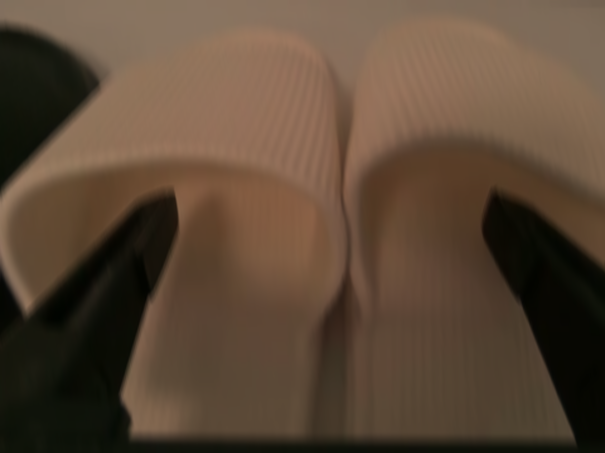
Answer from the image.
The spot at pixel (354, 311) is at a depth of 14.4 cm.
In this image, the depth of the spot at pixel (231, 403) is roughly 13.7 cm.
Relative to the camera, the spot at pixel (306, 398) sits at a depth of 13.8 cm.
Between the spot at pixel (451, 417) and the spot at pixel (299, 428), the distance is 4.8 cm.
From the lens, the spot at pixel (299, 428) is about 13.4 cm away.
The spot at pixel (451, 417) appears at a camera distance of 12.6 cm.
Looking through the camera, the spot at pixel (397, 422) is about 13.0 cm away.
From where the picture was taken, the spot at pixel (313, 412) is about 13.8 cm away.
